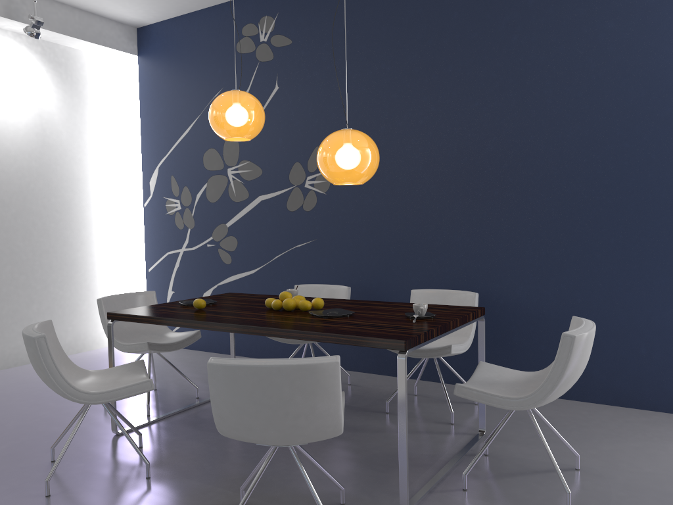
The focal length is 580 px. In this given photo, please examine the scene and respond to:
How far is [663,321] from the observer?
3.86 meters

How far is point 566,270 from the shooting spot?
4.16 metres

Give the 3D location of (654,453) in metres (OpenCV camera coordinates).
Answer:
(1.76, 1.11, 3.22)

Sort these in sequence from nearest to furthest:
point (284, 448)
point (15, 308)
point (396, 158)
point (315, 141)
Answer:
1. point (284, 448)
2. point (396, 158)
3. point (315, 141)
4. point (15, 308)

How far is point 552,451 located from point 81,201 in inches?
203

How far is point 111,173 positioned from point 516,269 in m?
4.52

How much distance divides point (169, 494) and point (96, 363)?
10.5ft

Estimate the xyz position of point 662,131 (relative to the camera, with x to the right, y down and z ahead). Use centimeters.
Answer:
(213, -79, 381)

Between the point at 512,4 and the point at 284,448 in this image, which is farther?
the point at 512,4

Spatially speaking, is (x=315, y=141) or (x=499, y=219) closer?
(x=499, y=219)

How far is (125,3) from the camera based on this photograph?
18.7ft

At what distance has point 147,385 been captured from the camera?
3.00 meters

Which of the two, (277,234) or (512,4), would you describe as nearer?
(512,4)

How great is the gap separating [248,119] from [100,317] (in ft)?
6.13

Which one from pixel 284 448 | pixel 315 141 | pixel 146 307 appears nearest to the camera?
pixel 284 448

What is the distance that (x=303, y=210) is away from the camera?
5.35 m

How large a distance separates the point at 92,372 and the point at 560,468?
262 centimetres

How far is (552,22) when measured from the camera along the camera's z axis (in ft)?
13.6

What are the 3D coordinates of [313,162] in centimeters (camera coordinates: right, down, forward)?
(-21, -82, 526)

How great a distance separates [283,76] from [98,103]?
2.31 meters

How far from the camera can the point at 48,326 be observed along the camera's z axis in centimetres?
322

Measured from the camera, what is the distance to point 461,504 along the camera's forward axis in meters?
2.68

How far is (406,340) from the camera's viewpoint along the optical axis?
257cm
